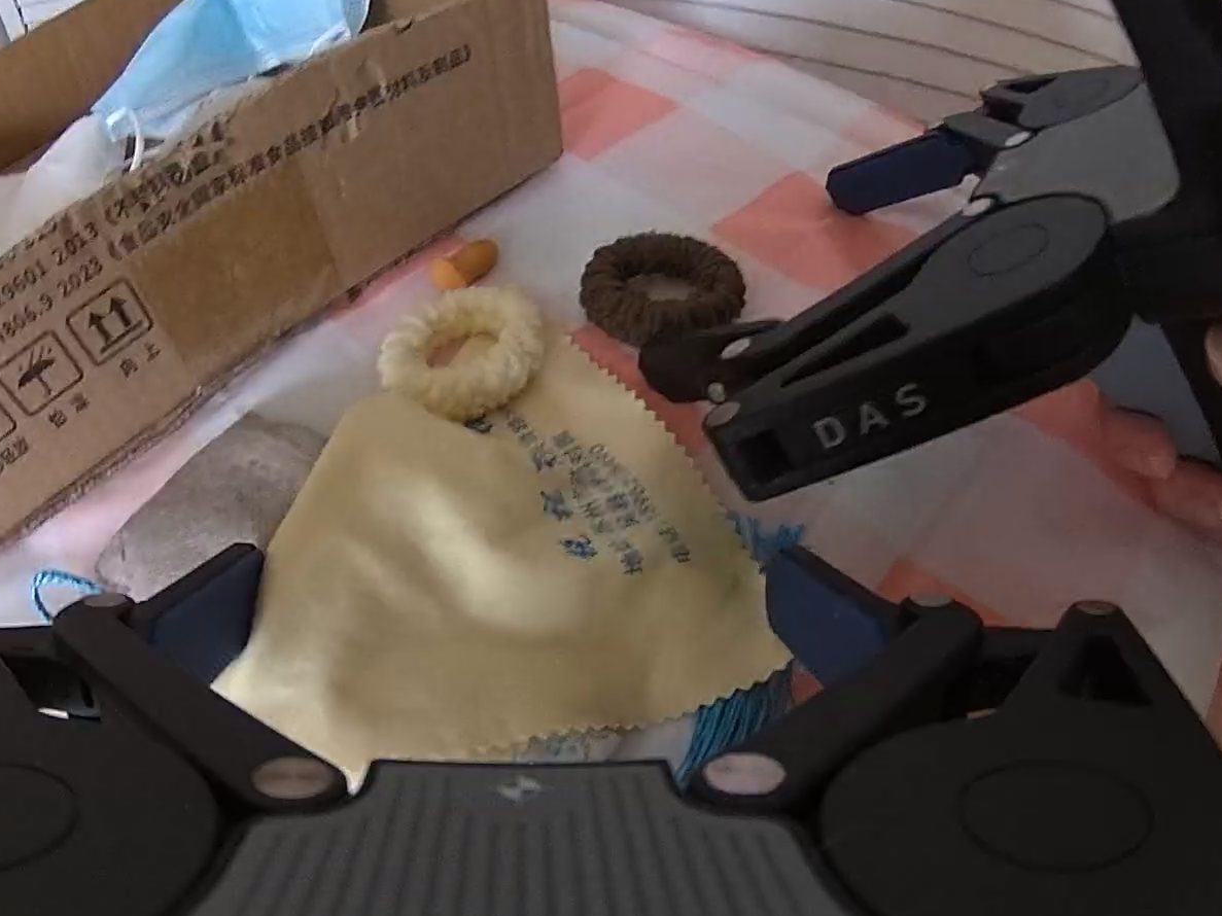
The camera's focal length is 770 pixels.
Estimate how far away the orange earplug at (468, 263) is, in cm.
25.0
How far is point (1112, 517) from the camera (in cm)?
15.5
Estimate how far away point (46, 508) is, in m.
0.194
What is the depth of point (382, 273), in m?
0.248
